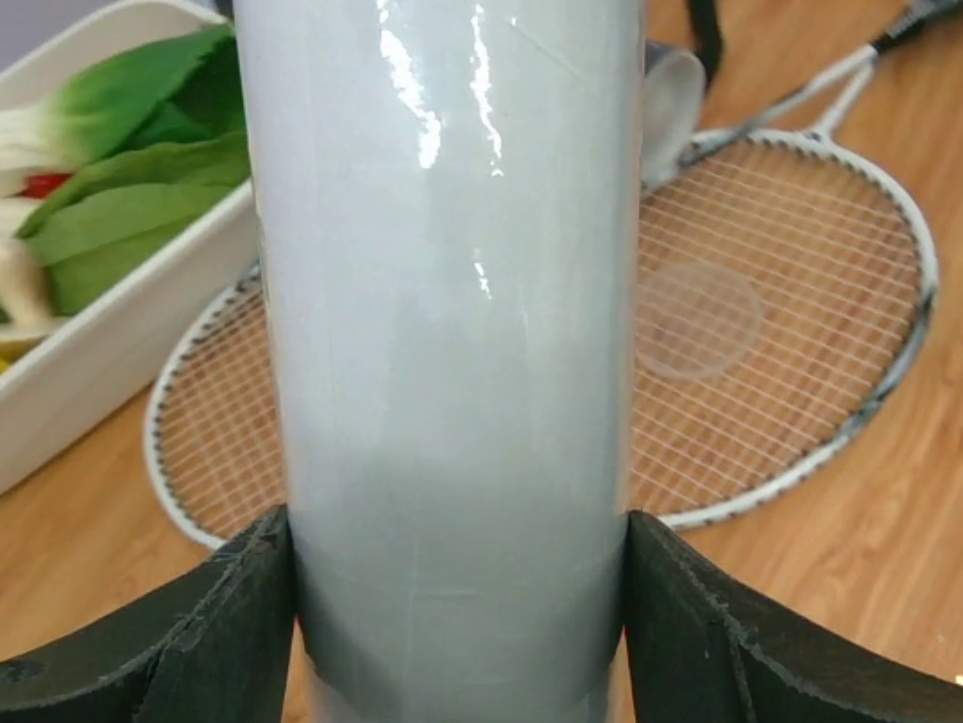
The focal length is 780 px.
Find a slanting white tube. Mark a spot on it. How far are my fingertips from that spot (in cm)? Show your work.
Where the fingertips would meet: pixel (463, 528), depth: about 14.9 cm
Slanting white tube: pixel (443, 115), depth: about 9.3 cm
Ahead = object depth - fingertip depth = 9.3 - 14.9 = -5.6 cm
Right of the fingertips: about -0.2 cm
Down from the fingertips: about -5.6 cm
Distance = sqrt(ahead^2 + right^2 + down^2) = sqrt((-5.6)^2 + (-0.2)^2 + (-5.6)^2) = 7.9 cm
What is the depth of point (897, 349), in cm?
35.4
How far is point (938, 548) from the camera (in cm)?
31.6
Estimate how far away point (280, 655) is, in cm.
12.6
